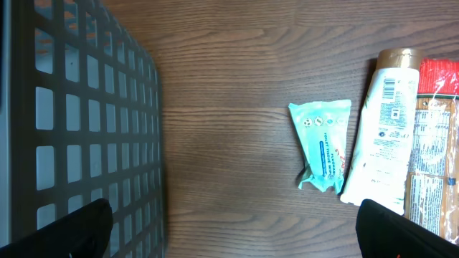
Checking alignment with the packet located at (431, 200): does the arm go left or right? Right.
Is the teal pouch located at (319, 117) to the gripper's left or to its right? Right.
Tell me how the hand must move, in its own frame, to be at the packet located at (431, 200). Right: 9.9 inches, down: 5.2 inches, forward: 5.9 inches.
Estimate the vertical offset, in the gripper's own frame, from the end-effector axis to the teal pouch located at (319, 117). Down: 2.0 inches.
